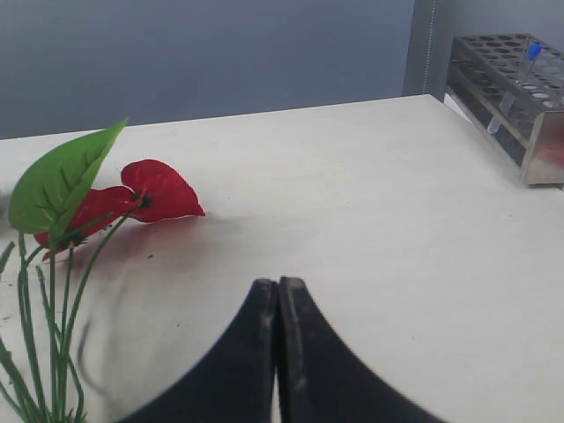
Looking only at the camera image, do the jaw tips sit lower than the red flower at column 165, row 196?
yes
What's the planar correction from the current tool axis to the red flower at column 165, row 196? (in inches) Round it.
left 4 inches; down 3 inches
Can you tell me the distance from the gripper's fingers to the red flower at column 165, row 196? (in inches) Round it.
12 inches
